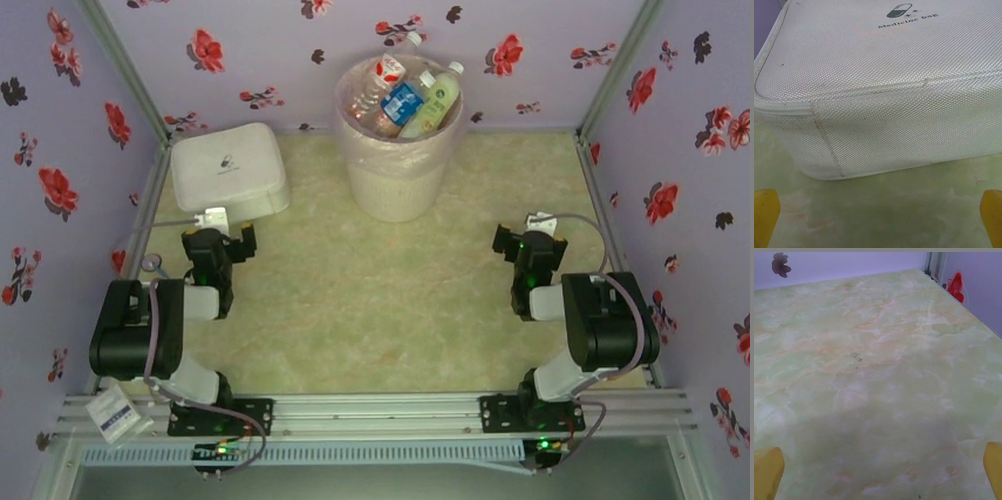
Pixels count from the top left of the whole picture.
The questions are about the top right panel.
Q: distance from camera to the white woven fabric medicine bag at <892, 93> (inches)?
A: I'd estimate 4.8 in.
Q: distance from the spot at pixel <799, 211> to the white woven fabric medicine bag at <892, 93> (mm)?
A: Somewhere around 126 mm.
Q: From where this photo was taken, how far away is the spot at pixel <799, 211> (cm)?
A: It's about 16.7 cm away.
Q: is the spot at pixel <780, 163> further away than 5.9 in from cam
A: yes
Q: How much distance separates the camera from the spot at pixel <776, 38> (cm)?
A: 17.6 cm, roughly.
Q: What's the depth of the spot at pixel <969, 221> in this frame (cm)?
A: The depth is 15.0 cm.
